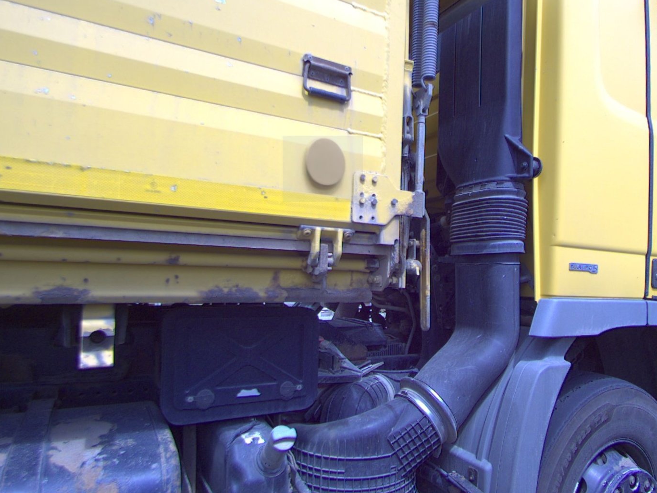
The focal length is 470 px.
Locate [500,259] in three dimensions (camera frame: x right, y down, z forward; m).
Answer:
(0.58, 0.04, 1.56)

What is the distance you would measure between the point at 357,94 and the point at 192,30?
0.42m

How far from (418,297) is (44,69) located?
5.27ft

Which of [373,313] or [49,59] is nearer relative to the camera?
[49,59]

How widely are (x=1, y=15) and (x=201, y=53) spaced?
451 millimetres

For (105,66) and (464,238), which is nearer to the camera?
(105,66)

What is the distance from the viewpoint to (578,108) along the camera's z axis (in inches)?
60.4

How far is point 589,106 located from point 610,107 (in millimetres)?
314

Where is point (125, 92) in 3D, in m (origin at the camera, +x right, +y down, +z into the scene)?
(-0.52, -0.38, 1.30)

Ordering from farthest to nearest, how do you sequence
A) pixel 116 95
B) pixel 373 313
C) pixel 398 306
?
pixel 373 313
pixel 398 306
pixel 116 95

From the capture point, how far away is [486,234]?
1.57 meters

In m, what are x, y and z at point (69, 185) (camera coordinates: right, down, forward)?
(-0.63, -0.14, 1.23)

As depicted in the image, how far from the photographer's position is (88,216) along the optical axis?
1270 millimetres

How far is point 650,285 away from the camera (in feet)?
5.72

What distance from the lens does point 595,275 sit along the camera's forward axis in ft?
5.49

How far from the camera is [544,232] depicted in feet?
4.70

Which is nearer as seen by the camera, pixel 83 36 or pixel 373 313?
pixel 83 36

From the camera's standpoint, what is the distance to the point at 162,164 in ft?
4.43

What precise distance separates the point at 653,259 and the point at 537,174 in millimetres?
643

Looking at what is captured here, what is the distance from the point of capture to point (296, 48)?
115 centimetres

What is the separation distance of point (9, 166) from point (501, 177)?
1.38 m

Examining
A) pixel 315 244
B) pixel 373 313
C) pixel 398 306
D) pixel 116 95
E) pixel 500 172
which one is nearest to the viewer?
pixel 315 244

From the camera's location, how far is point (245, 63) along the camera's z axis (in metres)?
1.11
